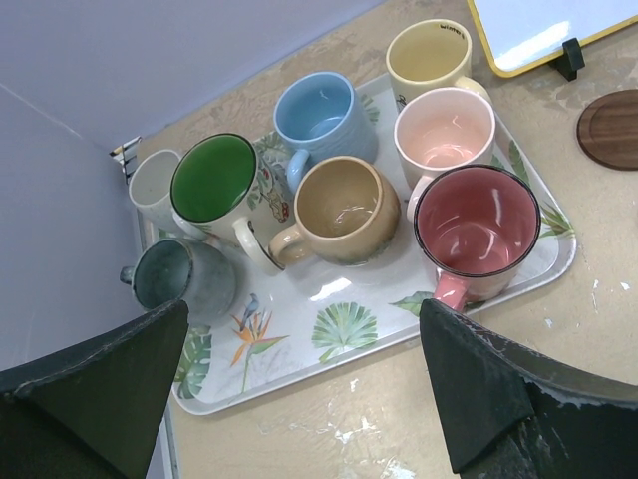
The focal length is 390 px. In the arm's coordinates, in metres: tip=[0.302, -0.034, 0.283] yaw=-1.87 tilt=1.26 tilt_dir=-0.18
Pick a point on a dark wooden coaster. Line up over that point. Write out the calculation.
Dark wooden coaster: pixel (608, 124)
Where the gripper would land: (408, 369)
Gap right in the picture ~ 0.221 m
Gap up in the picture ~ 0.223 m
Picture right, in the arm's axes = (cos(yaw), sin(yaw)) = (cos(-1.87), sin(-1.87)) = (-0.295, -0.956)
Picture up, in the arm's axes = (-sin(yaw), cos(yaw)) = (0.956, -0.295)
Move = gap right * picture right + gap up * picture up = 0.221 * (-0.295, -0.956) + 0.223 * (0.956, -0.295) = (0.148, -0.277) m
New position = tip + move = (0.302, -0.034) + (0.148, -0.277) = (0.450, -0.311) m
Distance to move = sqrt(0.148**2 + (-0.277)**2) = 0.314 m
Lined up already (within 0.02 m)? 0.314 >= 0.02, so no
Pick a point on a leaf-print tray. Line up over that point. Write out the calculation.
Leaf-print tray: pixel (317, 316)
Where the gripper would land: (408, 369)
Gap right in the picture ~ -0.092 m
Gap up in the picture ~ 0.057 m
Picture right, in the arm's axes = (cos(yaw), sin(yaw)) = (cos(-1.87), sin(-1.87)) = (-0.295, -0.956)
Picture up, in the arm's axes = (-sin(yaw), cos(yaw)) = (0.956, -0.295)
Move = gap right * picture right + gap up * picture up = -0.092 * (-0.295, -0.956) + 0.057 * (0.956, -0.295) = (0.082, 0.071) m
New position = tip + move = (0.302, -0.034) + (0.082, 0.071) = (0.384, 0.037) m
Distance to move = sqrt(0.082**2 + 0.071**2) = 0.108 m
Lined up already (within 0.02 m)? 0.108 >= 0.02, so no
